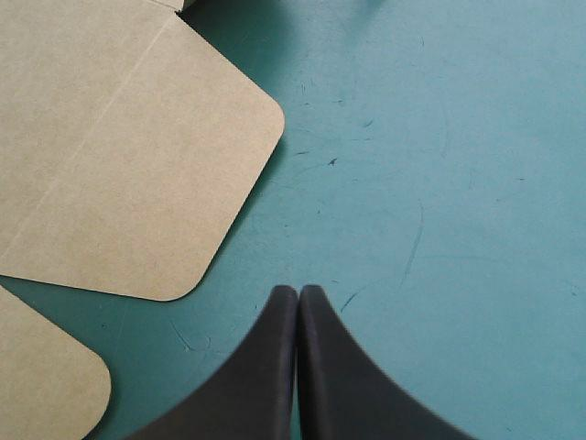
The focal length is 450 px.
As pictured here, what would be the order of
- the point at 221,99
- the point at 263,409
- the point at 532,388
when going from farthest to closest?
the point at 221,99
the point at 532,388
the point at 263,409

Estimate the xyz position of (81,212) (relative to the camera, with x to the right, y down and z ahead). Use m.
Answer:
(-0.110, 0.007, 0.240)

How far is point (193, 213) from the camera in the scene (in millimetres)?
239

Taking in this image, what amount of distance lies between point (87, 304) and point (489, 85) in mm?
254

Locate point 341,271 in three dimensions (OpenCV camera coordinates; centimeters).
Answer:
(2.5, 3.7, 22.7)

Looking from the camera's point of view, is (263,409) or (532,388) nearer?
(263,409)

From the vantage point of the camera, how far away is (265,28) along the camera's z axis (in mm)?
296

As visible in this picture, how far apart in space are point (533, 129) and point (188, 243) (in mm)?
203

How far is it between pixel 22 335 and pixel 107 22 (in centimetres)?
19.7

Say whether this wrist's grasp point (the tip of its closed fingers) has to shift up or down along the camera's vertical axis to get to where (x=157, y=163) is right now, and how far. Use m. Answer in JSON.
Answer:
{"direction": "up", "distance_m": 0.052}

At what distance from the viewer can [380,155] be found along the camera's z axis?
0.26 meters

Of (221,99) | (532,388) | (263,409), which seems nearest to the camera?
(263,409)

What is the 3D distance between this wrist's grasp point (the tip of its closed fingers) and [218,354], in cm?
10.3

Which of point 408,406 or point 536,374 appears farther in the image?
point 536,374

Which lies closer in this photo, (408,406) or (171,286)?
(408,406)

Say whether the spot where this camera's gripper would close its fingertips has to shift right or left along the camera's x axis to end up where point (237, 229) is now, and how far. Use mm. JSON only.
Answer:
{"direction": "left", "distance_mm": 30}

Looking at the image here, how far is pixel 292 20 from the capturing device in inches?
11.79

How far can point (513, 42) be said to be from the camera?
28.8 centimetres

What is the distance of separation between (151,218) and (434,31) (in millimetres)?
211

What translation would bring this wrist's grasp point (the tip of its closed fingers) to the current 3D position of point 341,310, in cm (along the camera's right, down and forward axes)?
(2.3, 2.2, 9.7)

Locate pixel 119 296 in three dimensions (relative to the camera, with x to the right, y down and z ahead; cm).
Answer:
(-8.4, 4.8, 22.2)

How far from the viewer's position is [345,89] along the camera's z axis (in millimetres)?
276

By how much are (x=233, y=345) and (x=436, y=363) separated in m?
0.09

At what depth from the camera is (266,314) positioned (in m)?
0.10

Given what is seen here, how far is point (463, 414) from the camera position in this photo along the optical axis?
0.20m

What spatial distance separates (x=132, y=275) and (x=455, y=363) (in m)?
0.16

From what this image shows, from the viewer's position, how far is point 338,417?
0.06 m
